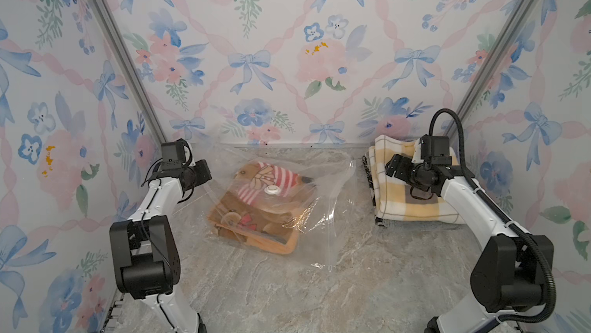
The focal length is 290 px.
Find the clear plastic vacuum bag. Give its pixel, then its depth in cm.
(291, 205), 84.9 cm
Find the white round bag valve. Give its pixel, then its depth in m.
(269, 189), 0.925 m
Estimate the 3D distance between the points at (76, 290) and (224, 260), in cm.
38.5
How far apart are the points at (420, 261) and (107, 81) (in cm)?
112.3
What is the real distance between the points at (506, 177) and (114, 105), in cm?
125.9
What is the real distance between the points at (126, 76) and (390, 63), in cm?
89.2
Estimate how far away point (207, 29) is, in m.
0.911
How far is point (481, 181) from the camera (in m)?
1.021
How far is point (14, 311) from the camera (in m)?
0.575
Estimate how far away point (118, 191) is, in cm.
94.0
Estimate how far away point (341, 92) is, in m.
1.082
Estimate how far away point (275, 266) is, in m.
0.907
